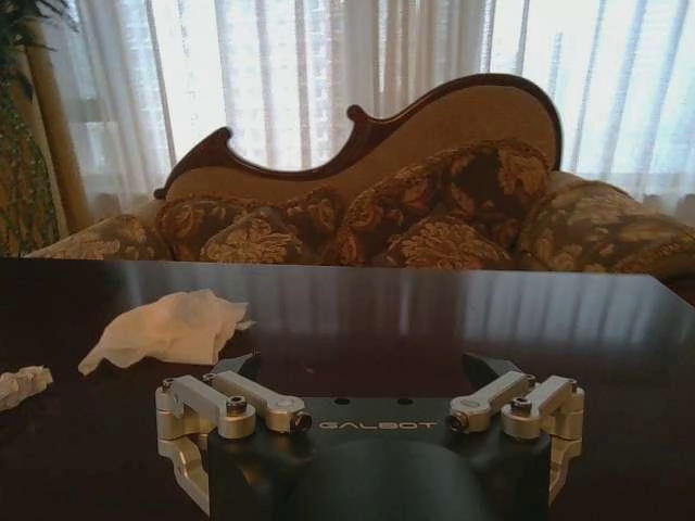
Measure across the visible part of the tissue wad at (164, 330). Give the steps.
True size ≈ 14.6 cm
Edge pixels: (101, 335), (253, 324)
Apparent size = √((253 − 101)² + (335 − 324)²) = 152 px
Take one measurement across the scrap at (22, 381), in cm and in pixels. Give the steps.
True size ≈ 2.4 cm
Edge pixels: (20, 369), (27, 398)
Apparent size = √((27 − 20)² + (398 − 369)²) = 30 px
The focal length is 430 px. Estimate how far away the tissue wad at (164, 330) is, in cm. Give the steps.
Distance from the camera = focal length × true size ÷ apparent size = 430 × 14.6 ÷ 152 = 41.3 cm
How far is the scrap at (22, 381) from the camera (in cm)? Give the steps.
Distance from the camera = focal length × true size ÷ apparent size = 430 × 2.4 ÷ 30 = 34.4 cm
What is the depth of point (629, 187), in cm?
221.7
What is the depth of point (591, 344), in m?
0.420
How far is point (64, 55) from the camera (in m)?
2.307
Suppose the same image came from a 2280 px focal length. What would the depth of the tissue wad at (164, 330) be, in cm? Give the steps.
Distance from the camera = focal length × true size ÷ apparent size = 2280 × 14.6 ÷ 152 = 219.0 cm
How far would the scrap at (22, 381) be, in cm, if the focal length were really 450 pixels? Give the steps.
Distance from the camera = focal length × true size ÷ apparent size = 450 × 2.4 ÷ 30 = 36.0 cm
